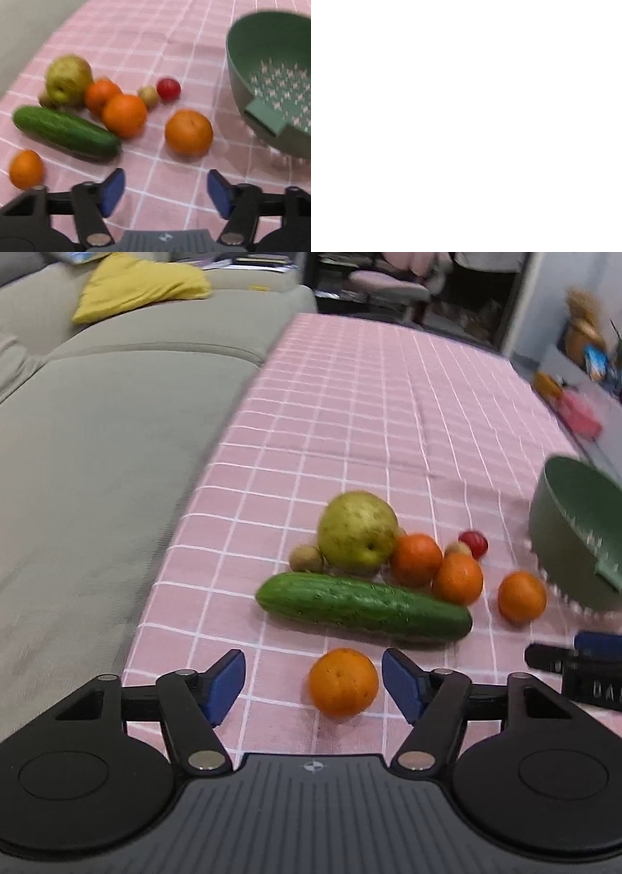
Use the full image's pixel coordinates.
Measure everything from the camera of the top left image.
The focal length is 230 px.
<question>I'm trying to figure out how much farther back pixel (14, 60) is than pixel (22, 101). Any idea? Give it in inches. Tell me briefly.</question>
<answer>Estimated 3.3 in.</answer>
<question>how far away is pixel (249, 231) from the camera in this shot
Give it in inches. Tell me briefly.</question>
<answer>Looks like 2.4 in.</answer>
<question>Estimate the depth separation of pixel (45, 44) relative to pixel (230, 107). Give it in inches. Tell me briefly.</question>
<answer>Approximately 5.0 in.</answer>
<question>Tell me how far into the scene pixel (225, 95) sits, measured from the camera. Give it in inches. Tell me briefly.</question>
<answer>10.6 in or so.</answer>
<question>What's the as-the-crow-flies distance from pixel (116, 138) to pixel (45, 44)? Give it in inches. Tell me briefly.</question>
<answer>About 11.6 in apart.</answer>
